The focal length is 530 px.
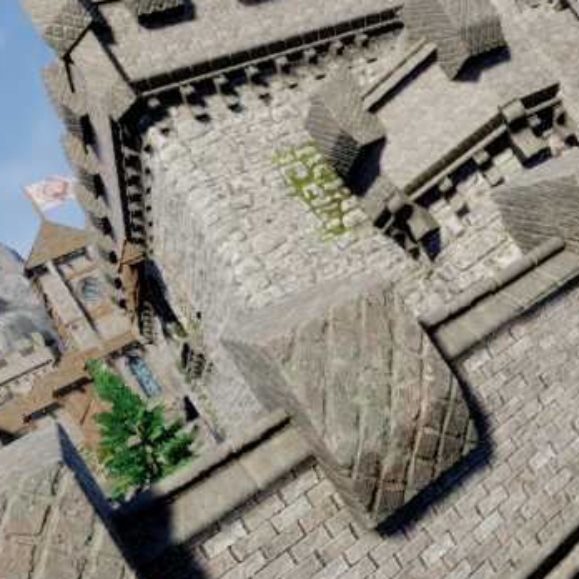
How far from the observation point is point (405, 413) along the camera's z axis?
173 inches

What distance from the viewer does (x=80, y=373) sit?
46.4 metres

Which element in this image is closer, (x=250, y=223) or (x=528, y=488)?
(x=528, y=488)

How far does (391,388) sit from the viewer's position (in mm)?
4445

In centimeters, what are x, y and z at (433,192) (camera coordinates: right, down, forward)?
(380, -247, 1397)

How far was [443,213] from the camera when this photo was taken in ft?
45.5

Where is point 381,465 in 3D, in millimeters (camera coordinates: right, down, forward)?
(778, 1477, 4251)

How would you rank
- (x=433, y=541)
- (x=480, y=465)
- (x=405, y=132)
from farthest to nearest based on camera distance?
(x=405, y=132) → (x=480, y=465) → (x=433, y=541)

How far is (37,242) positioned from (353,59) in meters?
38.8

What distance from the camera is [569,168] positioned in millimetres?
6000

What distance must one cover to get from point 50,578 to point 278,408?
6.98 ft

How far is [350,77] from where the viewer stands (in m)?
14.4

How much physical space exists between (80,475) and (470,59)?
40.5 ft

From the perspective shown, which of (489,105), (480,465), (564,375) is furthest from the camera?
(489,105)

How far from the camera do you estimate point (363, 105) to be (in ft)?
46.1

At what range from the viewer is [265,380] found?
4.81 metres

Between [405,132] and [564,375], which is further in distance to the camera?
[405,132]

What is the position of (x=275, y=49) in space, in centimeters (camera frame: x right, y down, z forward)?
(-28, -676, 1649)

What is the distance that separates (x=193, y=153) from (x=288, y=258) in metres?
3.68

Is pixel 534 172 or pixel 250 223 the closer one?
pixel 534 172

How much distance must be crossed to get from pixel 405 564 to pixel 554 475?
190 centimetres

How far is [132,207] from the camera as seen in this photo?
61.7ft

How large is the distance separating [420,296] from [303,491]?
434 inches
